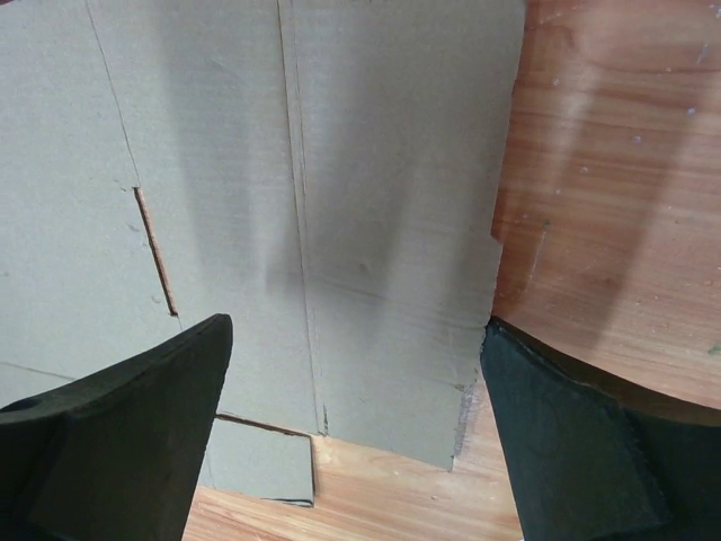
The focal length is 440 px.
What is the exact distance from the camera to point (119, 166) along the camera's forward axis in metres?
0.16

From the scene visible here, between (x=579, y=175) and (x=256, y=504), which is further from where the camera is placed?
(x=256, y=504)

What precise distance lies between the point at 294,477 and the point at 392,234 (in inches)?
6.18

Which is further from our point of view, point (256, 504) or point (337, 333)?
point (256, 504)

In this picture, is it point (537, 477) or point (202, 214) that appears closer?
point (537, 477)

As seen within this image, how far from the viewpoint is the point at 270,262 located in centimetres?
16.1

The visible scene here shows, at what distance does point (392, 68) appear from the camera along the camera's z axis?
11.6 cm

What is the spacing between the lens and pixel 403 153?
0.13m

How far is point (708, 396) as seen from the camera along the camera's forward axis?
142 millimetres

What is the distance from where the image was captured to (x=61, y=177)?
0.17m

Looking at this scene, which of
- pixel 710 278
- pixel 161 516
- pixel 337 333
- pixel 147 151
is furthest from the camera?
pixel 337 333

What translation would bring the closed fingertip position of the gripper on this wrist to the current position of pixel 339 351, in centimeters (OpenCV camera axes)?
(-0.1, 1.4, 2.7)

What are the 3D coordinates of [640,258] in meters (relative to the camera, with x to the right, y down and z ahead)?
(0.081, -0.003, 0.125)

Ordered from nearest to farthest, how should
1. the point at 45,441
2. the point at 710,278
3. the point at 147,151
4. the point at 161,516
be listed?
the point at 45,441
the point at 161,516
the point at 710,278
the point at 147,151

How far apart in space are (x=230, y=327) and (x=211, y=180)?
5.1 centimetres

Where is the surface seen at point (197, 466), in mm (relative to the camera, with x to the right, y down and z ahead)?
(-44, 55, 121)

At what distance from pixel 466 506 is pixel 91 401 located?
18.8 cm

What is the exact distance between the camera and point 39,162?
16.6cm

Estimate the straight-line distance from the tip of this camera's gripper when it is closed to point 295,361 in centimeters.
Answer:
4.7

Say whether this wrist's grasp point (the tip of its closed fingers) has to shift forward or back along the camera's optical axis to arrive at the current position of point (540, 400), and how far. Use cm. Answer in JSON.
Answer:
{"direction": "back", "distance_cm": 5.0}

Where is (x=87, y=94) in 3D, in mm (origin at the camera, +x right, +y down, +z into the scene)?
(-90, -58, 145)

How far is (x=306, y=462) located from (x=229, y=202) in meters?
0.14

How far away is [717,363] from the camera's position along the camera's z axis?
0.14 m

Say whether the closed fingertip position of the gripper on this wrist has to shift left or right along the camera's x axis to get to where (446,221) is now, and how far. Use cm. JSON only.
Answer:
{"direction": "right", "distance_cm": 3.4}

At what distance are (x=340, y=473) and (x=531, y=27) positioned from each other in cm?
20.6

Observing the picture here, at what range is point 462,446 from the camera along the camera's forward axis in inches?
7.34

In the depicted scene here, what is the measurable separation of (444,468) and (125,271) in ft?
0.54
